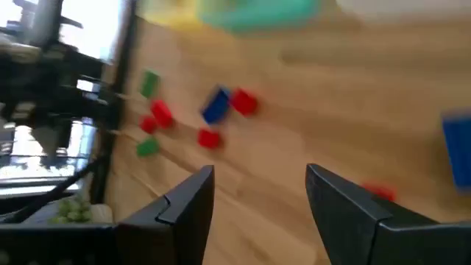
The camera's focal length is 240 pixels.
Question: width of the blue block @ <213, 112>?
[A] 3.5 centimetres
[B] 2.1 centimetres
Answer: A

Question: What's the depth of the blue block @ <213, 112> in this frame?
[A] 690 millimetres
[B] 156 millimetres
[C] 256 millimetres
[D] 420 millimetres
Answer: D

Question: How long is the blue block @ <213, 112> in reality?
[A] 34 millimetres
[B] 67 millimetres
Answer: B

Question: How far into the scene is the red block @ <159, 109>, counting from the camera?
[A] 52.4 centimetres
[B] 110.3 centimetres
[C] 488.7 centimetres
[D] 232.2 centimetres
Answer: A

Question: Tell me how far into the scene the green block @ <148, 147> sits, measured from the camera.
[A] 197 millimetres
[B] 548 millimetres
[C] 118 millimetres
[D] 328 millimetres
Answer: B

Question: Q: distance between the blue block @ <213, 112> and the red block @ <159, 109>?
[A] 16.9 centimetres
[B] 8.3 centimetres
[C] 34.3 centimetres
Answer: A

